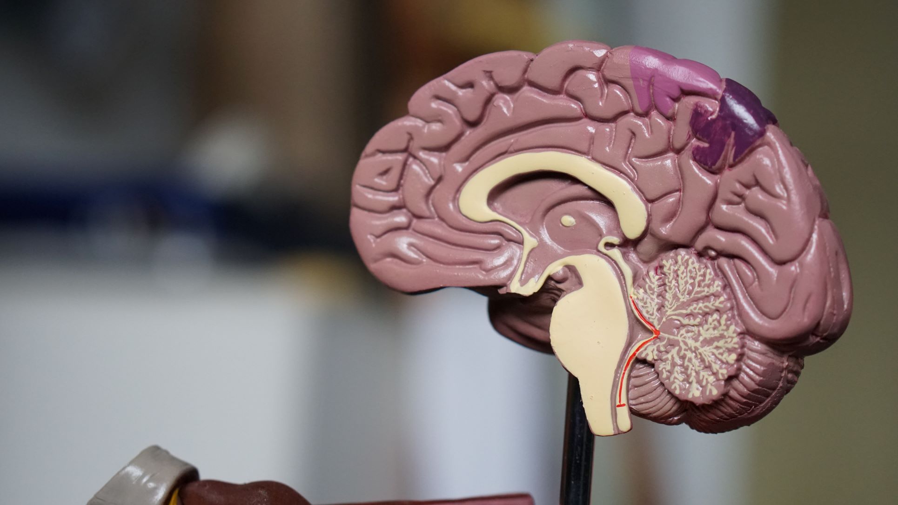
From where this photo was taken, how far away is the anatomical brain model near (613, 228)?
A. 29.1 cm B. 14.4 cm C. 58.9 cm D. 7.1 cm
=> A
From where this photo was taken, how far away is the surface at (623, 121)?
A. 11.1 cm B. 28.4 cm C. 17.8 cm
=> B
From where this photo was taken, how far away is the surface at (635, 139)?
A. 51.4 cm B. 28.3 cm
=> B
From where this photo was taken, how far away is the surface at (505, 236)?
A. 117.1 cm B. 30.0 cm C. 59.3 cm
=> B
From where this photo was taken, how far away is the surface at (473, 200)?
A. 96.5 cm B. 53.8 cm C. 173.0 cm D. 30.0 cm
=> D
